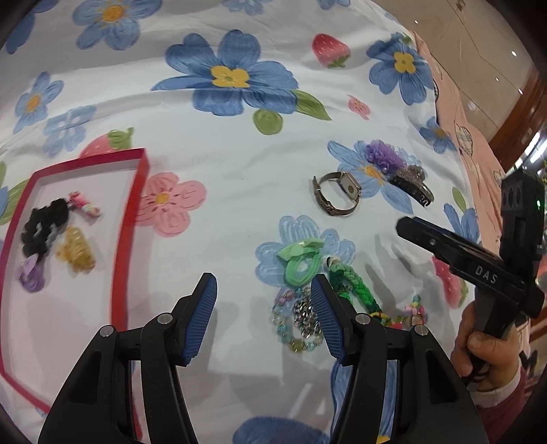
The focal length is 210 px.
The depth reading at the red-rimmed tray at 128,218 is 6.3 inches.
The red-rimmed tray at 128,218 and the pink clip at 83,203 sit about 3.1 inches from each other.
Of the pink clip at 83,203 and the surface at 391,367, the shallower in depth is the surface at 391,367.
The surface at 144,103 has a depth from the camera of 9.8 inches.
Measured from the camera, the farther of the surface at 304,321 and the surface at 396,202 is the surface at 396,202.
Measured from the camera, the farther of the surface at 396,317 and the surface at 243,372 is the surface at 396,317.
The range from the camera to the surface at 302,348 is 6.0 inches.
